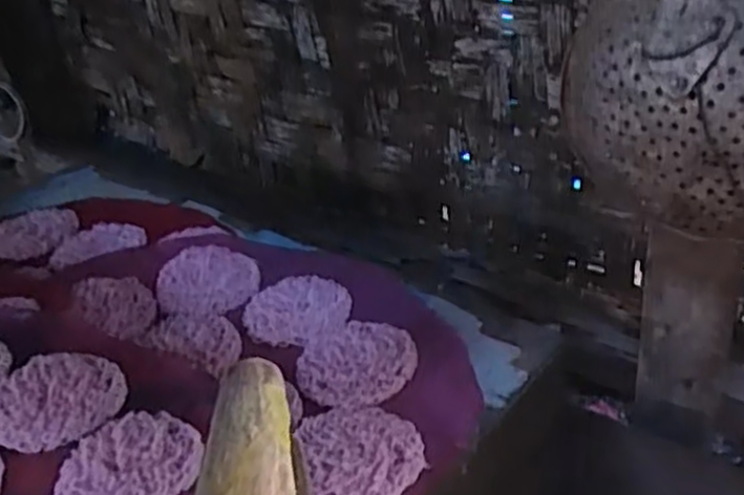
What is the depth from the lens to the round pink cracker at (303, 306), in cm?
60.4
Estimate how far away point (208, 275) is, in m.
0.62
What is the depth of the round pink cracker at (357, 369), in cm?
54.3
